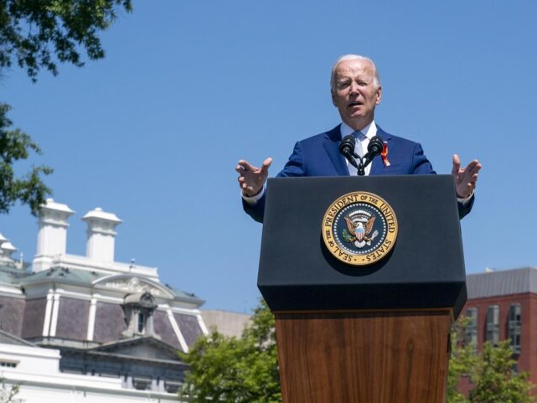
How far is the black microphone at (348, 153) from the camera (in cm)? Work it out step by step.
Edges: (350, 134), (356, 169)
Actual span across the line of sight ≈ 17.8 cm
Span in pixels = √((356 - 350)² + (169 - 134)²) = 36 px
Focal length ≈ 1300 px
Distance from the camera = focal length · actual span / span in pixels = 1300 · 17.8 / 36 = 642.8 cm
